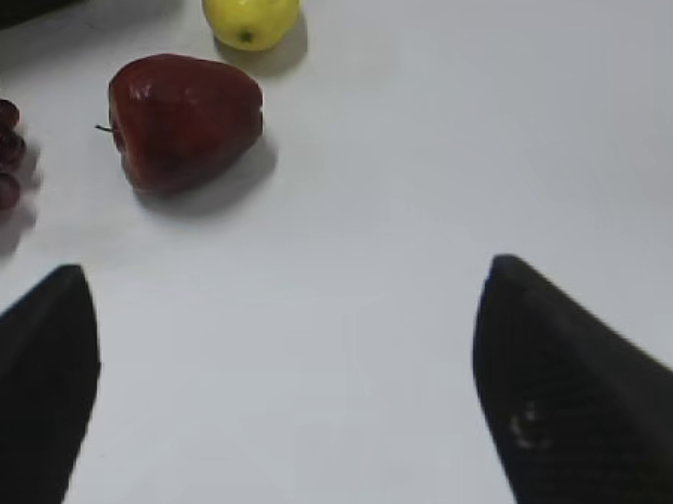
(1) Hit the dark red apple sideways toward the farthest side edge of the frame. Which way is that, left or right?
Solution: right
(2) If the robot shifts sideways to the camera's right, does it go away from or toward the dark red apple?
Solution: away from
